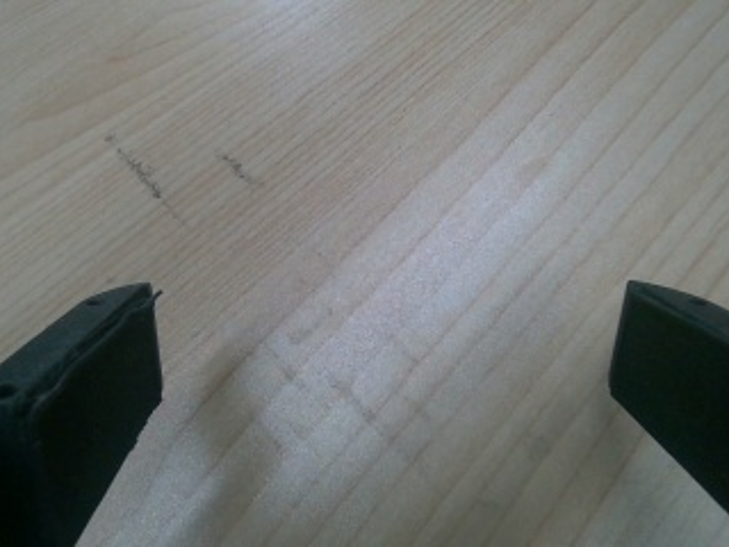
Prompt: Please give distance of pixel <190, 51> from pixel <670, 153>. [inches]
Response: 5.5 in

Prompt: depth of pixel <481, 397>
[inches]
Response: 4.4 in

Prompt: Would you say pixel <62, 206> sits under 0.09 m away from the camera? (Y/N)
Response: N

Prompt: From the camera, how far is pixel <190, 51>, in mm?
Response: 152 mm

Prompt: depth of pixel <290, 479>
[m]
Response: 0.105 m

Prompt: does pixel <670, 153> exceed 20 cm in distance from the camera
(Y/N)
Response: N

